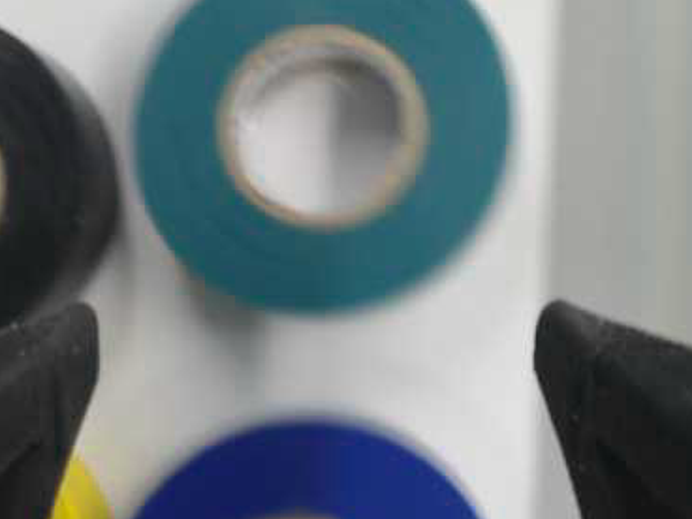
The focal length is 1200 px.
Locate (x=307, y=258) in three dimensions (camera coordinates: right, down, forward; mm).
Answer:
(-7, 0, 216)

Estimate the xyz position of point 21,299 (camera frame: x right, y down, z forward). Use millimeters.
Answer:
(-61, 8, 222)

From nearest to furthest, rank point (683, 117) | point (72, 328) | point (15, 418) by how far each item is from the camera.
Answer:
point (15, 418) < point (72, 328) < point (683, 117)

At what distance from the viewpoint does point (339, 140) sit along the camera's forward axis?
231mm

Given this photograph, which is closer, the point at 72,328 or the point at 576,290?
the point at 72,328

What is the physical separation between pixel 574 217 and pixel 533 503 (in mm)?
55

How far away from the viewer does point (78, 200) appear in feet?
0.729

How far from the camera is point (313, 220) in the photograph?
0.216 metres

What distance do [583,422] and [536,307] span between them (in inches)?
3.41

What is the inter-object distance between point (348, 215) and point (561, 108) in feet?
0.160

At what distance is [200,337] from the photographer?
0.236 metres

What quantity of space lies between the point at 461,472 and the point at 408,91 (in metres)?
0.073

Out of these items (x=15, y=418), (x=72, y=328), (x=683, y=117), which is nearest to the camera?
(x=15, y=418)

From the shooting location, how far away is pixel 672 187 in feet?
0.721

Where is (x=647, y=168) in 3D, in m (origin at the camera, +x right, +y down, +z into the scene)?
(0.056, -0.017, 0.226)

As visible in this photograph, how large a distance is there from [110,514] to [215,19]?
0.098m

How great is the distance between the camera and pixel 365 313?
234mm

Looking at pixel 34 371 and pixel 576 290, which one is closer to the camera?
pixel 34 371

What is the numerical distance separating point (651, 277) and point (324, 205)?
62mm

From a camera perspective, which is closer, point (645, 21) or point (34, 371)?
point (34, 371)

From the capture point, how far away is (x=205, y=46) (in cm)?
22.0

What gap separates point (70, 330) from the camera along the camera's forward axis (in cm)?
15.1

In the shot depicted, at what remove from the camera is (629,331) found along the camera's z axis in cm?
14.7
